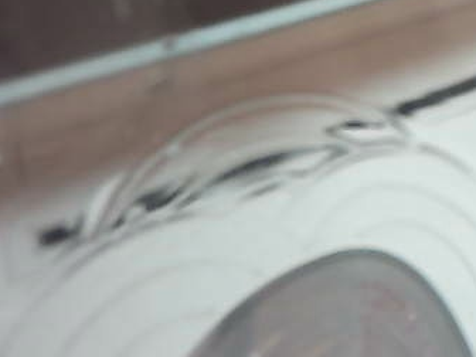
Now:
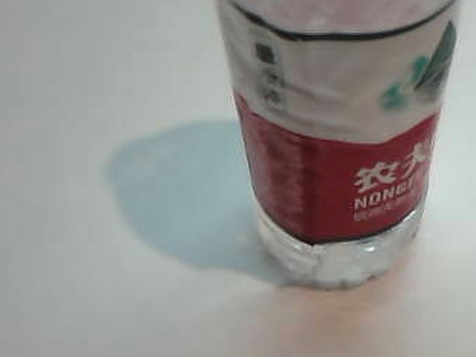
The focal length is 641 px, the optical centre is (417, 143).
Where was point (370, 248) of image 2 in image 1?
out of view
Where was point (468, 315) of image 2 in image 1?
out of view
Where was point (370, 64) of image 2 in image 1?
out of view
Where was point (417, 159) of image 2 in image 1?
out of view
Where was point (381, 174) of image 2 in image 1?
out of view
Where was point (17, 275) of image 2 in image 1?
out of view
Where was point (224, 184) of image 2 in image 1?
out of view
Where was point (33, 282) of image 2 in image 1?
out of view
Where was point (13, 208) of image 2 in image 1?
out of view
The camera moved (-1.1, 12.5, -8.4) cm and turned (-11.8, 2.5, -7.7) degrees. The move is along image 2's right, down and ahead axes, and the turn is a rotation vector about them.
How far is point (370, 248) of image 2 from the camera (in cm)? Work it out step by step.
In image 1: out of view, so can't triangulate
Estimated depth ≈ 21.9 cm
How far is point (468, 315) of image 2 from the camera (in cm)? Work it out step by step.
In image 1: out of view, so can't triangulate
Estimated depth ≈ 24.0 cm
